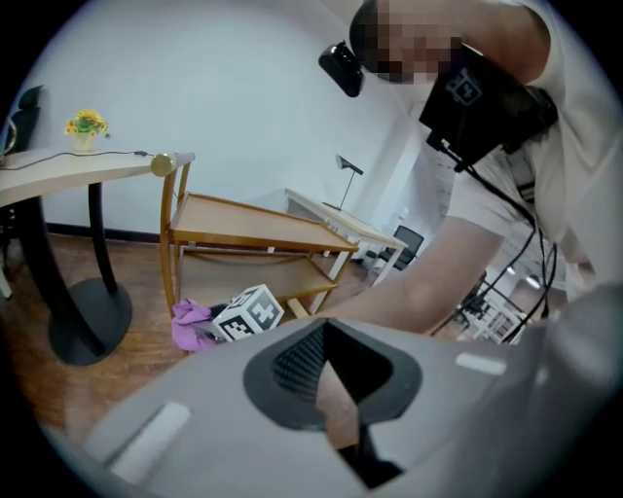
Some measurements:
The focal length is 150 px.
Question: Tell me the distance between the camera and the shelf seen at x=253, y=221.
Answer: 0.40 m

Question: From the camera's point of view, is the point at x=212, y=309 or the point at x=381, y=220 farther away?
Answer: The point at x=381, y=220

Question: Work out how far the point at x=373, y=172 is from the camera's viewpoint.
Answer: 1.84 m

Question: Could you tell me how far apart the point at x=386, y=219 and the shelf seen at x=253, y=221 really are?
Answer: 2.24 m

Question: Given the point at x=335, y=120 and the point at x=360, y=266, return the one farther from the camera.
Answer: The point at x=360, y=266

